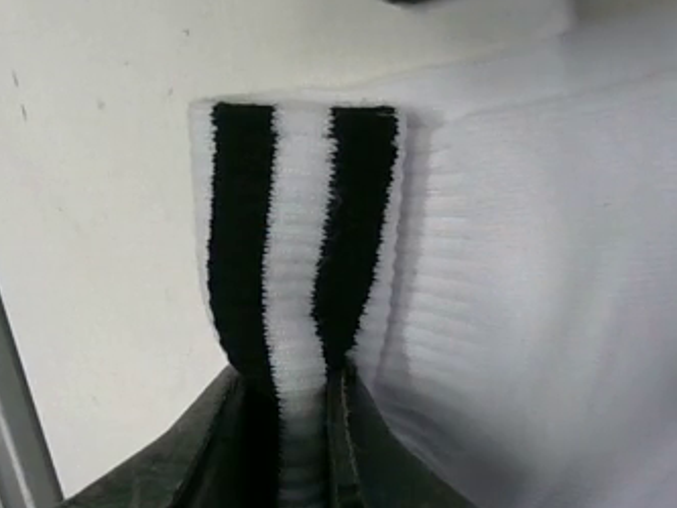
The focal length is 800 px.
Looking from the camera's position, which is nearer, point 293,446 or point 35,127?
point 293,446

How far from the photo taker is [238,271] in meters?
0.13

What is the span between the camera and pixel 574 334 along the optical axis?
12.9 centimetres

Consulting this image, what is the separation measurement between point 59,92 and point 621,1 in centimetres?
12.2

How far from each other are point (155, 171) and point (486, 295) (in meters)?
0.08

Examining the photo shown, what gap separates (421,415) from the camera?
0.14 meters

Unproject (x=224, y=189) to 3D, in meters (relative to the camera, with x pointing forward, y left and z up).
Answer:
(0.127, 0.018, 0.010)

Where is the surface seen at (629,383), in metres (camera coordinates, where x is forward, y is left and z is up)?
(0.128, -0.046, -0.021)

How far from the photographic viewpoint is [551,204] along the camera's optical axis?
4.97 inches

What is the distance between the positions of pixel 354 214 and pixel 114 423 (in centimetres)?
11.5

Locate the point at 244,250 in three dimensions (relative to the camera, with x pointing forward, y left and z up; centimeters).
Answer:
(12.7, 1.5, 0.0)

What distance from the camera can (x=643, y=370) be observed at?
12.6cm

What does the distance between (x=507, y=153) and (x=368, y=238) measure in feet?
0.08

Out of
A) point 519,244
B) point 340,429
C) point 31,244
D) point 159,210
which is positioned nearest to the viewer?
point 340,429

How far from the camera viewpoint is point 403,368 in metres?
0.14

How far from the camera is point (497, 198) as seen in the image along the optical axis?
0.13 meters

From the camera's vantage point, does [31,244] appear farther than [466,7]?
Yes

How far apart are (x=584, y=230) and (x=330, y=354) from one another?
45 millimetres

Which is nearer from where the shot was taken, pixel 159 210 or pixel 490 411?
pixel 490 411

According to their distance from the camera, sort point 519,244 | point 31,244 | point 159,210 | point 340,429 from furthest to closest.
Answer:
1. point 31,244
2. point 159,210
3. point 519,244
4. point 340,429

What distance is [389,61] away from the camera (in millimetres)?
134

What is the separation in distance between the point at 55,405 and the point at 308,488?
0.12 metres

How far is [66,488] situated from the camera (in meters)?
0.23
